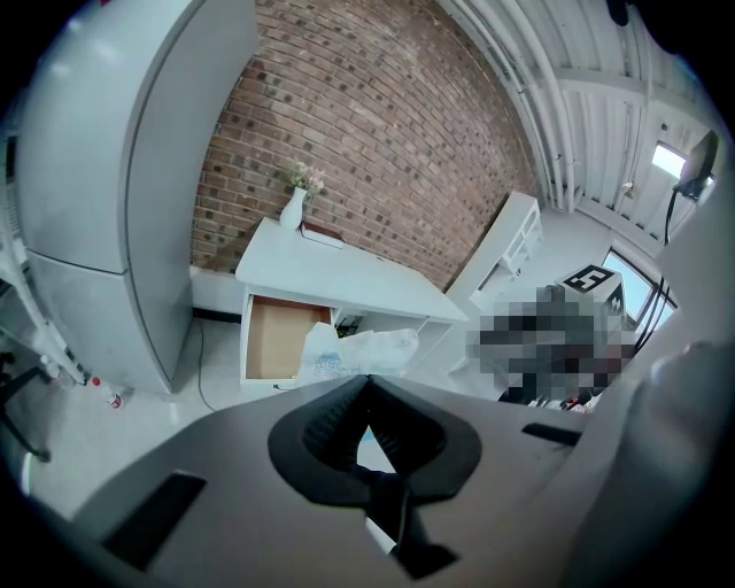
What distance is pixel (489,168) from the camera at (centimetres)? 115.2
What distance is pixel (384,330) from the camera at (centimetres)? 121.1
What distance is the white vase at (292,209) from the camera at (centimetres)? 77.7
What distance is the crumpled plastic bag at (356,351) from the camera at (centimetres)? 12.0
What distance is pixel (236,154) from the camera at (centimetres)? 57.8
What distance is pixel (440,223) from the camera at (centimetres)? 133.8
